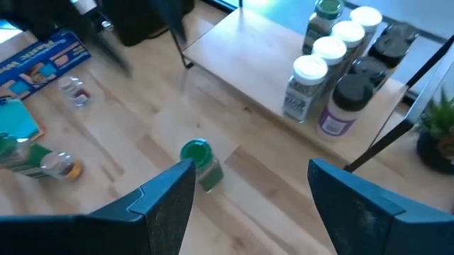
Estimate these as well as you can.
The side of the gripper that the green-lidded jar at [23, 153] is on is the left.
The green-lidded jar at [23, 153] lies ahead of the gripper tips, along the gripper axis, by 22.9 cm.
